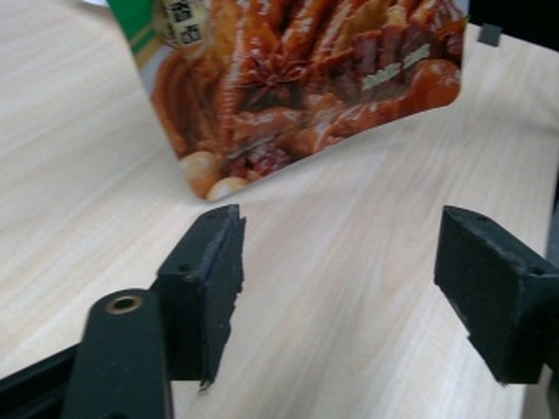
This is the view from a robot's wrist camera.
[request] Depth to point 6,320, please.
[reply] 16.6cm.
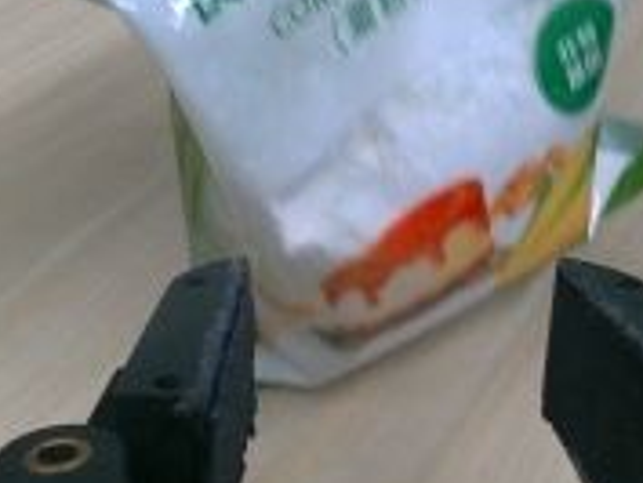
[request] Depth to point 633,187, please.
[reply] 26.3cm.
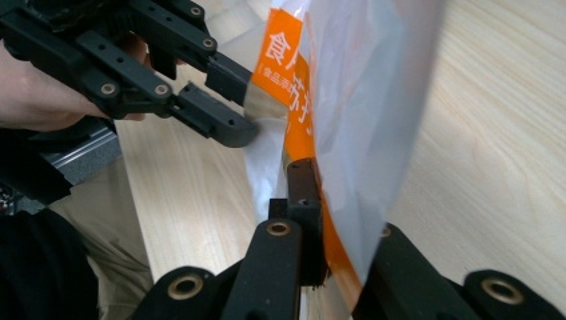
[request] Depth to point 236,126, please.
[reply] 14.8cm.
